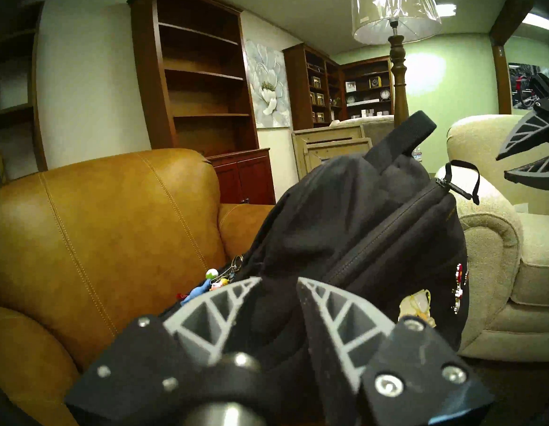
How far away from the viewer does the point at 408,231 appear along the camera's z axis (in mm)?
155

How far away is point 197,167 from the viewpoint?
802 millimetres

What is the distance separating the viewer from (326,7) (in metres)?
2.50

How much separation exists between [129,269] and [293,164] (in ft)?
9.86

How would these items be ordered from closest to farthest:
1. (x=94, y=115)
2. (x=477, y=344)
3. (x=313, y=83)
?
(x=477, y=344) → (x=94, y=115) → (x=313, y=83)

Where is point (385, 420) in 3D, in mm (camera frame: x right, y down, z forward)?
(26, 50, 44)

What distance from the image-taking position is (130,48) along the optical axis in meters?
1.42

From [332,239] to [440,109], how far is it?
4.83 metres

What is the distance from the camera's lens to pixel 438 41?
3210mm

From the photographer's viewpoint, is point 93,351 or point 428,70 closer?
point 93,351

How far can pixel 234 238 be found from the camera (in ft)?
2.46

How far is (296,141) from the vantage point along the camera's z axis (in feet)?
3.69

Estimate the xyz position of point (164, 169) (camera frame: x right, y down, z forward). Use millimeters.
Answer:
(-339, -135, 690)

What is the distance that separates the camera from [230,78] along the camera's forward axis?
1.90 meters

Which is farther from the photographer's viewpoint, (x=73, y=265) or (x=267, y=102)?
(x=267, y=102)

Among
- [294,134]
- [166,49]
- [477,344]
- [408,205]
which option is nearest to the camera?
[408,205]

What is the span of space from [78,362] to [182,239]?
38.6cm

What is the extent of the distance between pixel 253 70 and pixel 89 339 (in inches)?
110.19

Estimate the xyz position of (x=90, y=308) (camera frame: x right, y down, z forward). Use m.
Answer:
(-0.399, 0.204, 0.432)

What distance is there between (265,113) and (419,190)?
9.124 ft

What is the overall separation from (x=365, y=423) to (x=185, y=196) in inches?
28.48

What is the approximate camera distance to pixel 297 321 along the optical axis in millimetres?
168
